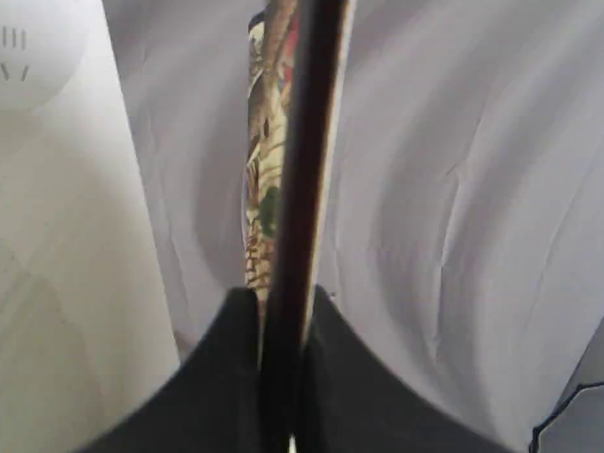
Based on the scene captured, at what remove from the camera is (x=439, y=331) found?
68.18 inches

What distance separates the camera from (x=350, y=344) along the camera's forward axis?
0.309ft

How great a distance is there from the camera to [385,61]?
1.232m

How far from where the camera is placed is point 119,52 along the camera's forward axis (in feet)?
4.185

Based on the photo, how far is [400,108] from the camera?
130.2cm

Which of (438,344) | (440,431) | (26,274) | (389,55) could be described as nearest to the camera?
(440,431)

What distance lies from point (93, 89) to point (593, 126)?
3.811ft

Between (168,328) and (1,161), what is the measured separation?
31.2cm

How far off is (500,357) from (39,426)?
1626 mm

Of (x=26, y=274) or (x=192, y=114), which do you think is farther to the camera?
(x=192, y=114)

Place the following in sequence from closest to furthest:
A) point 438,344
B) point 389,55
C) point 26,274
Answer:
point 26,274
point 389,55
point 438,344

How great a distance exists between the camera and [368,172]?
55.43 inches

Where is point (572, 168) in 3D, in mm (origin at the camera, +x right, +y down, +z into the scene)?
(590, -129, 1322)

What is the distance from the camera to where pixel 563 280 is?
1559 millimetres

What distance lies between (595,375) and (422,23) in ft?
4.715

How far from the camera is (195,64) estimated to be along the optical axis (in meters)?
1.282

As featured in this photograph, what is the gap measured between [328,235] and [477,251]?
37.5 cm

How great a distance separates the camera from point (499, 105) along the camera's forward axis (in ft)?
4.139

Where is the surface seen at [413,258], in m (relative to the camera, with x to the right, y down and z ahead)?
(0.293, 0.082, 1.567)

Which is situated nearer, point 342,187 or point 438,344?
point 342,187

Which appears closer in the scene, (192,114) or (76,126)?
(76,126)

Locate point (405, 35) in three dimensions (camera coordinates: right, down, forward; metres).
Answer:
(0.213, -0.393, 1.198)

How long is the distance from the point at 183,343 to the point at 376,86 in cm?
110.2
